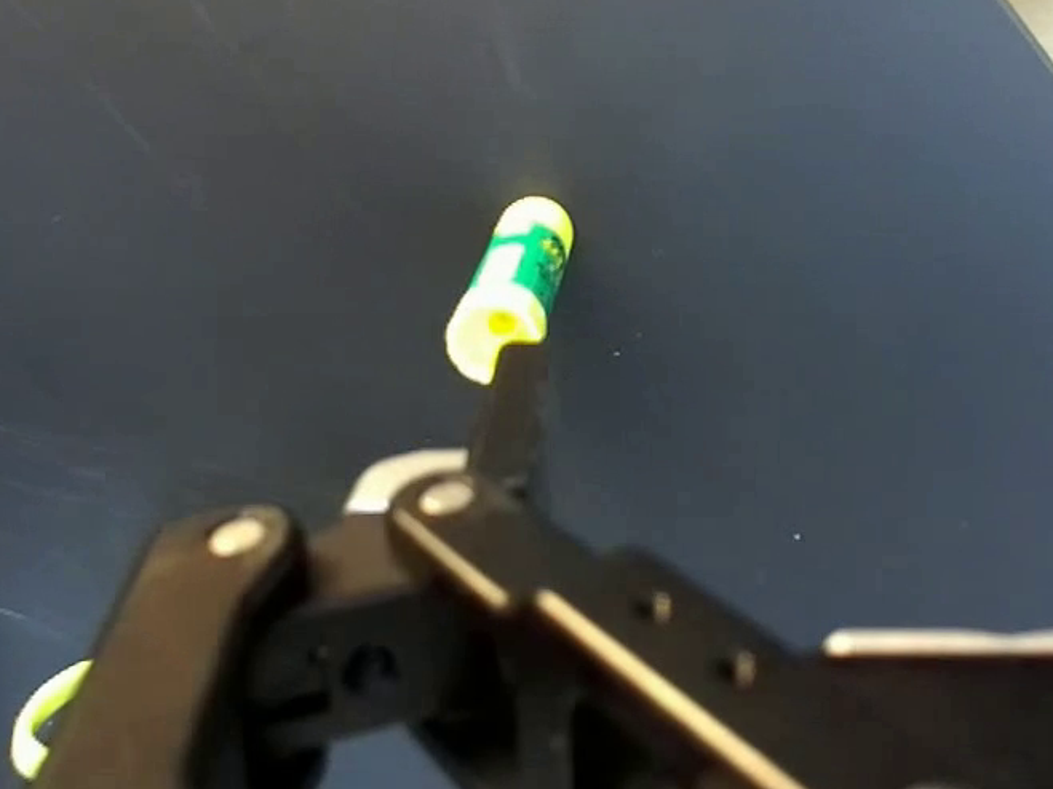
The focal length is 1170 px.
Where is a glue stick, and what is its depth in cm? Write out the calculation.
Position in the image: (513, 289)
Edge pixels: (475, 272), (552, 309)
Size in the image = √((552 - 475)² + (309 - 272)²) = 85 px
Physical size ≈ 3.0 cm
Depth = focal length × physical size / size in the image = 1170 × 3.0 / 85 = 41.3 cm
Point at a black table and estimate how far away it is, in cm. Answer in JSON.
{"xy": [668, 26], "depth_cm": 45.6}
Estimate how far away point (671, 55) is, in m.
0.46
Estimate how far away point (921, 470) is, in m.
0.52
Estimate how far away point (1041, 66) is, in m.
0.46
